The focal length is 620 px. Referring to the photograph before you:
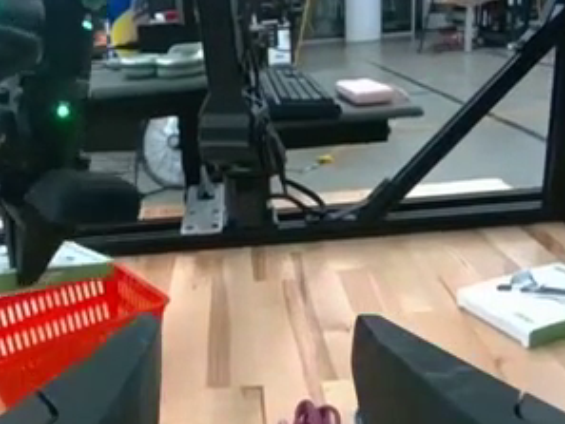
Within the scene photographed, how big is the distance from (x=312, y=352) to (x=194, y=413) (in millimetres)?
115

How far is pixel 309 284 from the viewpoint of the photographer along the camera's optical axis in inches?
24.36

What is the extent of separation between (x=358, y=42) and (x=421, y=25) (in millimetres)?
451

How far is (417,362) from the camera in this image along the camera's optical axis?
0.286ft

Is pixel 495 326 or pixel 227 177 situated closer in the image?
pixel 495 326

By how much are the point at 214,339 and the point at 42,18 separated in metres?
0.295

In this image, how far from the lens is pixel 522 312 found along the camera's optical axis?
529 mm

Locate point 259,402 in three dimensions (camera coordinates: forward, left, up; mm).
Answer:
(445, 18, -138)

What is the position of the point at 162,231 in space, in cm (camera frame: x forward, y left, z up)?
(72.7, 14.5, -2.3)

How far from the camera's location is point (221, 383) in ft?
1.536

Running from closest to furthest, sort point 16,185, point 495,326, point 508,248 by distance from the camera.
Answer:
point 16,185 → point 495,326 → point 508,248

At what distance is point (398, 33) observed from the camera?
4373 millimetres

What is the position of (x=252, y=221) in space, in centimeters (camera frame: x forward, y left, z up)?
(72.6, 3.8, -1.1)

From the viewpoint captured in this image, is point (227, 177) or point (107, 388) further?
point (227, 177)

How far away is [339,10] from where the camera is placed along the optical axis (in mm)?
4227

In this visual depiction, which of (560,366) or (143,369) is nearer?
(143,369)

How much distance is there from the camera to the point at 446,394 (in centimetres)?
7.7

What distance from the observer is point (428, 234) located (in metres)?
0.728

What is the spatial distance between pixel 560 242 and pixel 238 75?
1.251ft

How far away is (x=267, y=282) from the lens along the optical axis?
2.055ft

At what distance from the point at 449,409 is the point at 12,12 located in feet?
1.126

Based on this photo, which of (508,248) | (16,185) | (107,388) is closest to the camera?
(107,388)

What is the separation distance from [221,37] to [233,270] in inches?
9.58
